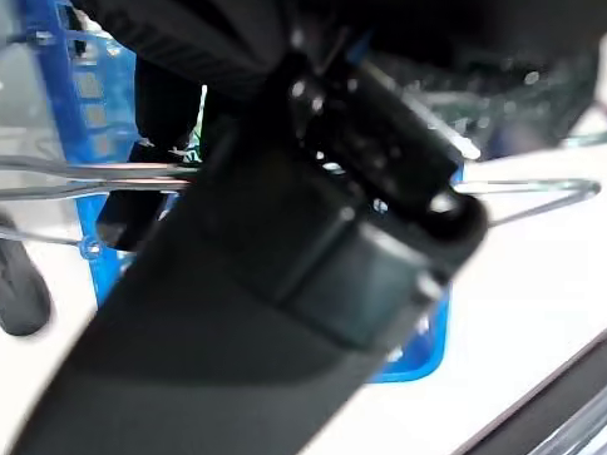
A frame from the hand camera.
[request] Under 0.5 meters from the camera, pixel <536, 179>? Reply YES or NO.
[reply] NO
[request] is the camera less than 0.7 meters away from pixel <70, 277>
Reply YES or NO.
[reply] YES
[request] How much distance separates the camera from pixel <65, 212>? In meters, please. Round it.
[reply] 0.48 meters
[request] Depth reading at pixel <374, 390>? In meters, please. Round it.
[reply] 0.71 meters
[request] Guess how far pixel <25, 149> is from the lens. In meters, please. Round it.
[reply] 0.45 meters
